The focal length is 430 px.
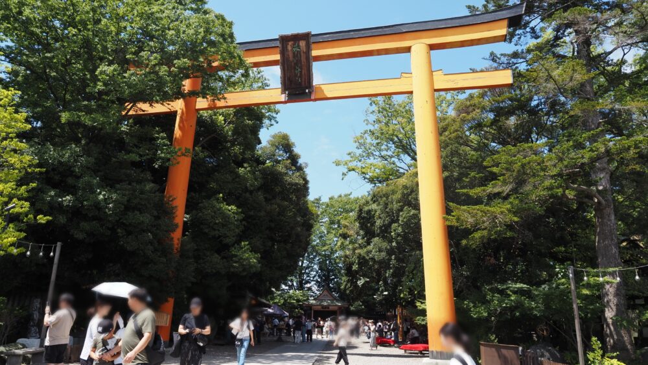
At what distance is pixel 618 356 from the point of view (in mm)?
10711

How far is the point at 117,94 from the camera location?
465 inches

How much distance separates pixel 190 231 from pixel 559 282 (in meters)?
11.7

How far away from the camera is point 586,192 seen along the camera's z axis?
1173 cm

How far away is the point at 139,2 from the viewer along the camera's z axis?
12383 mm

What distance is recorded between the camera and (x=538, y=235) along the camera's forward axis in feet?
44.7

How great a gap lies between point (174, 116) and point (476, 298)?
41.4 ft

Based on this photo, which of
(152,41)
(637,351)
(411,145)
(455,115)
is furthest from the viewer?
(411,145)

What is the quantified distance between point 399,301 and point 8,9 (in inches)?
797

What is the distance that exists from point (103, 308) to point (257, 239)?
11.0 metres

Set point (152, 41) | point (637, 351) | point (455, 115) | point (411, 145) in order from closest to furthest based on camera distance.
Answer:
1. point (637, 351)
2. point (152, 41)
3. point (455, 115)
4. point (411, 145)

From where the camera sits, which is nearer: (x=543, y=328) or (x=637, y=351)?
(x=637, y=351)

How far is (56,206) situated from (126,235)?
1.83m

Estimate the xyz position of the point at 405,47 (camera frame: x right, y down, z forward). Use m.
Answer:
(2.48, -4.12, 13.16)

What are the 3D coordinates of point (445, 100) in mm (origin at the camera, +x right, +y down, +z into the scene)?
(6181, -4153, 21922)

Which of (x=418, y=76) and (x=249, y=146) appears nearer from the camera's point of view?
(x=418, y=76)

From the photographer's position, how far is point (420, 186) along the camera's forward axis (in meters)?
11.8

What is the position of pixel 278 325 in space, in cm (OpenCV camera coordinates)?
(-253, 801, 2420)

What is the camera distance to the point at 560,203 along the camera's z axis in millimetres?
13352

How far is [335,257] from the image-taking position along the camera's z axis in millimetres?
39250

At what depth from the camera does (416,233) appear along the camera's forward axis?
1636cm

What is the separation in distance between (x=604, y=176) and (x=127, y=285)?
12400 millimetres
